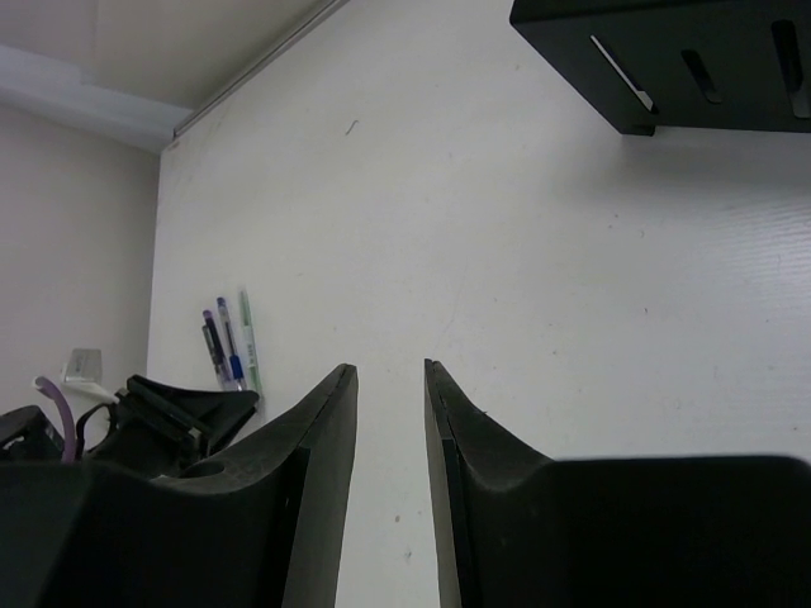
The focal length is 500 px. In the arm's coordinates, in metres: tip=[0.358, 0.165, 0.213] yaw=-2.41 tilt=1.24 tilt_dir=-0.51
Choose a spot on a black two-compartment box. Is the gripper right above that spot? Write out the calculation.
Black two-compartment box: at (684, 63)
Spot straight below the gripper: (626, 395)
Offset right in the image ~ 0.071 m
Offset up in the image ~ 0.124 m
Image right, in the arm's axes = (cos(yaw), sin(yaw)) = (cos(-2.41), sin(-2.41)) = (-0.744, -0.668)
Image up, in the arm's axes = (-sin(yaw), cos(yaw)) = (0.668, -0.744)
Move = offset right * image right + offset up * image up = 0.071 * (-0.744, -0.668) + 0.124 * (0.668, -0.744) = (0.030, -0.140) m
New position = tip + move = (0.358, 0.165) + (0.030, -0.140) = (0.388, 0.025) m
Length of the move = sqrt(0.030**2 + (-0.140)**2) = 0.143 m
Lined up (within 0.02 m)? 0.143 >= 0.02, so no
